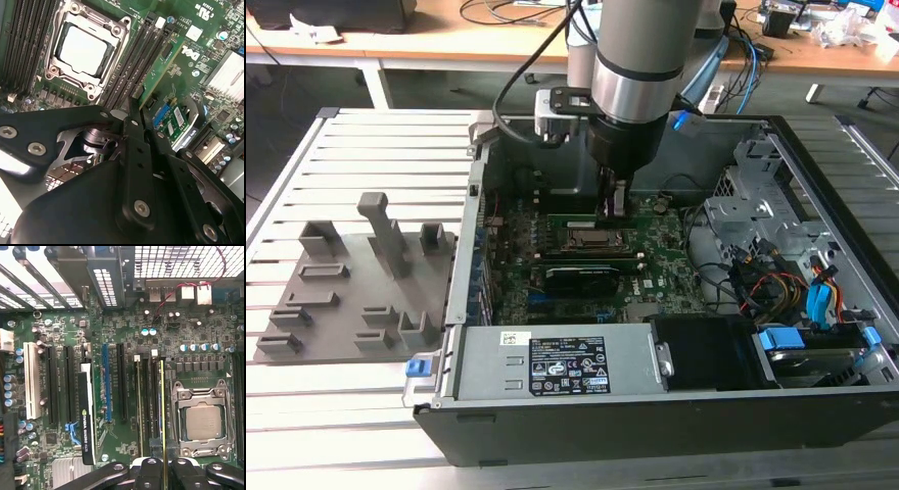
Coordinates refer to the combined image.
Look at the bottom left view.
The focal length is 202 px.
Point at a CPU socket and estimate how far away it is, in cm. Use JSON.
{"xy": [201, 419], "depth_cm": 24.5}
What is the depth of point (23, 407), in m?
0.23
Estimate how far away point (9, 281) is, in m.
0.16
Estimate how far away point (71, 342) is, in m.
0.24
